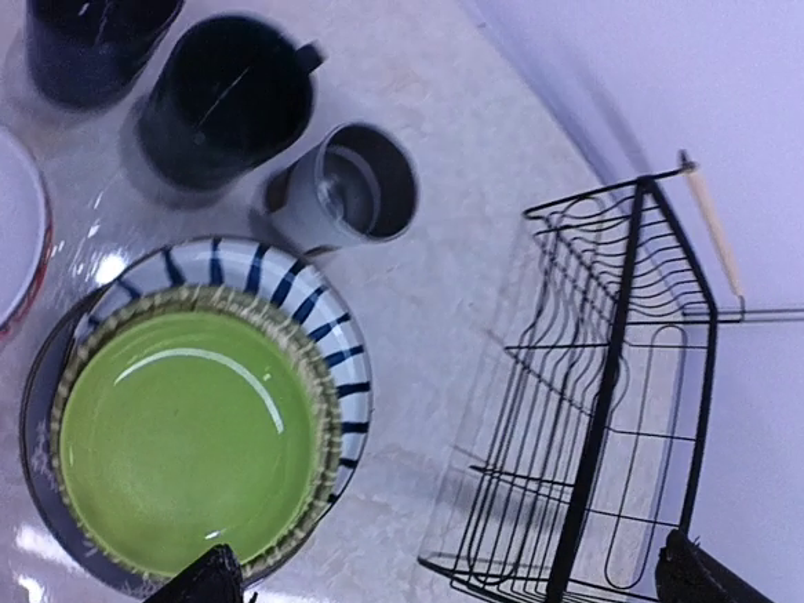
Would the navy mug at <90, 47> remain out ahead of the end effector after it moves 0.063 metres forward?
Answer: Yep.
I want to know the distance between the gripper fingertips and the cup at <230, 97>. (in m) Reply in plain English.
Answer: Measured at the fingertips, my distance to the cup at <230, 97> is 0.310 metres.
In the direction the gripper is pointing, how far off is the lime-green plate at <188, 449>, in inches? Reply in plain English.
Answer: The approach-axis offset between the TCP and the lime-green plate at <188, 449> is 5.1 inches.
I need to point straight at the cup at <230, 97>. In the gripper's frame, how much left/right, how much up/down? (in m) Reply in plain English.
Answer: In the gripper's own frame, pointing the fingers straight at the cup at <230, 97> calls for a shift of 0.141 metres to the left and 0.105 metres up.
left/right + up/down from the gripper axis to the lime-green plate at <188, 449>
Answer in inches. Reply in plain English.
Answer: To center the lime-green plate at <188, 449> on the tool axis, the gripper moves 5.7 inches to the left and 3.2 inches down.
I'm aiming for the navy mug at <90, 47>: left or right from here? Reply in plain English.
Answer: To bring the tool in line with the navy mug at <90, 47>, nudge it left.
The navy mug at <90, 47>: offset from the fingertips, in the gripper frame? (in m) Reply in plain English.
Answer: The hand-frame displacement from the fingertips to the navy mug at <90, 47> is 0.170 metres to the left, 0.138 metres up and 0.144 metres forward.
